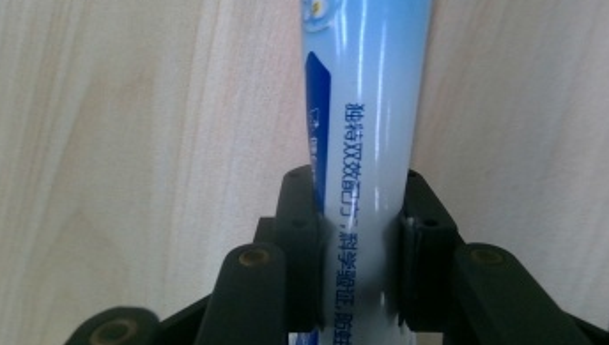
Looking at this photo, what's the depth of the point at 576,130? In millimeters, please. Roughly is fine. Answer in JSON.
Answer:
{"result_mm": 120}
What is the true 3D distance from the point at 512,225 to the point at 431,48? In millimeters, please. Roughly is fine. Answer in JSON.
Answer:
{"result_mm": 64}
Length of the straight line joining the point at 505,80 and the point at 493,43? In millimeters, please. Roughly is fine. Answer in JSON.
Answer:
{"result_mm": 12}
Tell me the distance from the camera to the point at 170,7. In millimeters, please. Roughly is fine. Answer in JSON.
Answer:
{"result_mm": 128}
